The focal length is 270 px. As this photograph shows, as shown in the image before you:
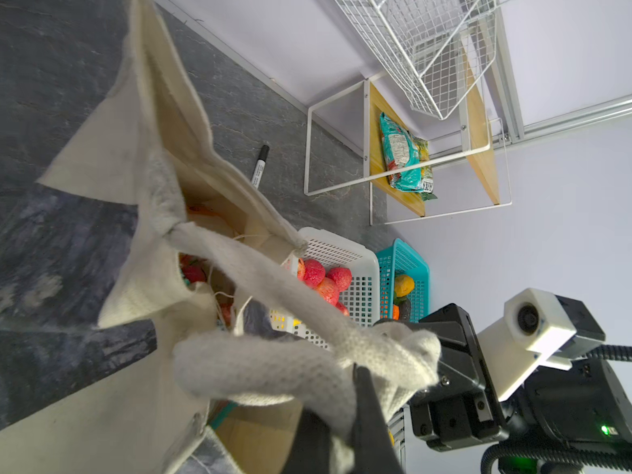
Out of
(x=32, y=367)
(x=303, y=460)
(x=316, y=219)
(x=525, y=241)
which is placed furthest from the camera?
(x=525, y=241)

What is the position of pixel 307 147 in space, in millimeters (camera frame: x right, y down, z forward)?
(-18, -192, 623)

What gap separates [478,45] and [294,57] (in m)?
0.334

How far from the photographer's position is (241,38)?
497 millimetres

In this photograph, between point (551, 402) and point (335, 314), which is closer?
point (335, 314)

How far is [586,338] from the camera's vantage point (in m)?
0.163

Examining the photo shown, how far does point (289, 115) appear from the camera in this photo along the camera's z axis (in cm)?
59.2

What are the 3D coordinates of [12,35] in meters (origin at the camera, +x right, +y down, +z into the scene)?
(-0.310, -0.193, 0.298)

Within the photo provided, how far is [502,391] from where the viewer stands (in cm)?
20.2

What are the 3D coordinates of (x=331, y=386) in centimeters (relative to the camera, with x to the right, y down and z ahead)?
(0.4, 3.4, 6.8)

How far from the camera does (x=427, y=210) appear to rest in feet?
2.899

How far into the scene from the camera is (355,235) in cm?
73.9

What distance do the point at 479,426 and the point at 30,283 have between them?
0.417 metres

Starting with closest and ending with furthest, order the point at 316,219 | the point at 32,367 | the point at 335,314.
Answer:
the point at 335,314, the point at 32,367, the point at 316,219

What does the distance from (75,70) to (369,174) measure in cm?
42.0

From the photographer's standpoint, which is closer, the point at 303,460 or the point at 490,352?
the point at 303,460

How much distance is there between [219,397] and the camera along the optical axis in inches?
2.87

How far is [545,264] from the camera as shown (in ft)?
2.180

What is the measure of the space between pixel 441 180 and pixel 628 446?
765mm

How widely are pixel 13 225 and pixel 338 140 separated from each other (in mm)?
610

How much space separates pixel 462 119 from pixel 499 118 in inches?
14.69

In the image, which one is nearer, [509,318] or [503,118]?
[509,318]

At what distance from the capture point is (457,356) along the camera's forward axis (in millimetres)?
206
